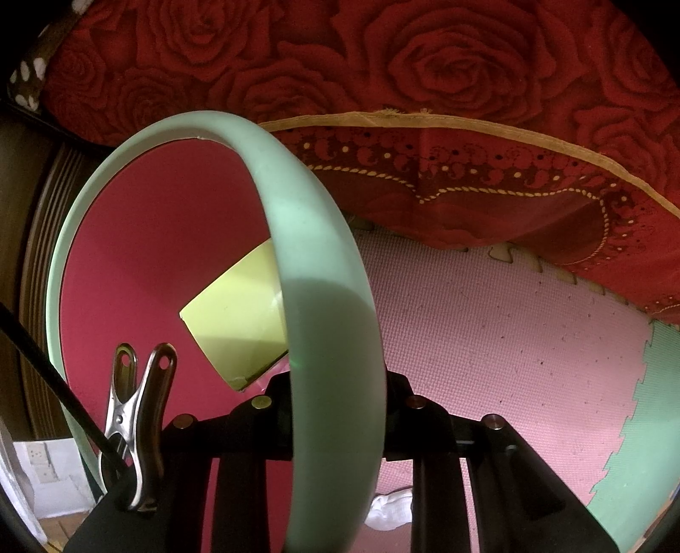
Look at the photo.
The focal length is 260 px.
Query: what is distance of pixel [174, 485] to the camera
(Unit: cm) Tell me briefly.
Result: Its depth is about 4.6 cm.
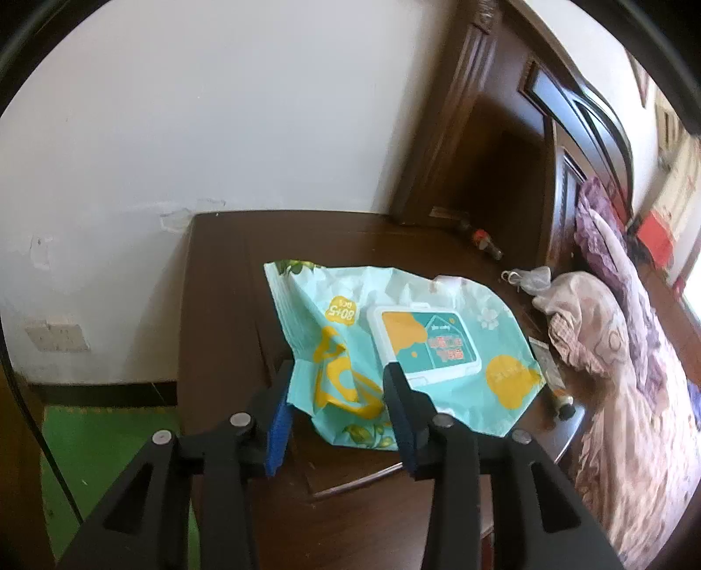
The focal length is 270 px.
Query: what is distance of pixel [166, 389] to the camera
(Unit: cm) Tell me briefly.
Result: Its depth is about 53.2 cm.
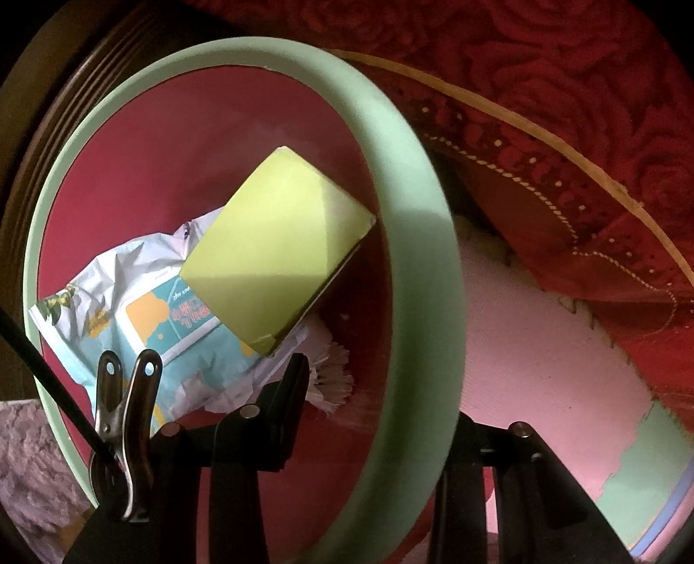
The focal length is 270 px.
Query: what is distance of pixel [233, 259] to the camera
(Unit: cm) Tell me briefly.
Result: Its depth is about 9.2 cm.
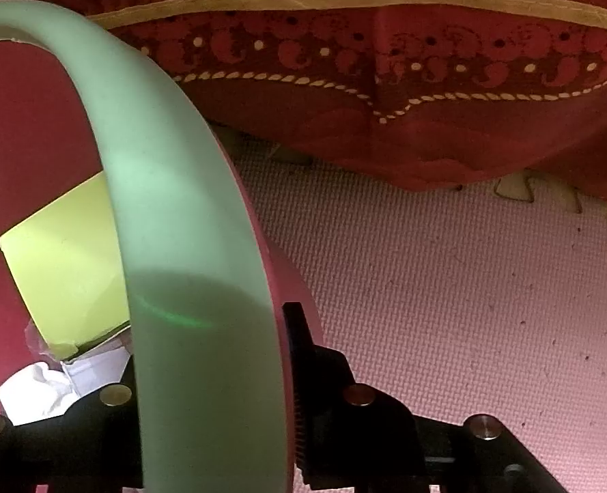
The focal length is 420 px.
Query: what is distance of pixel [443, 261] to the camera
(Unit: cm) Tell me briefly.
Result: Its depth is about 22.6 cm.
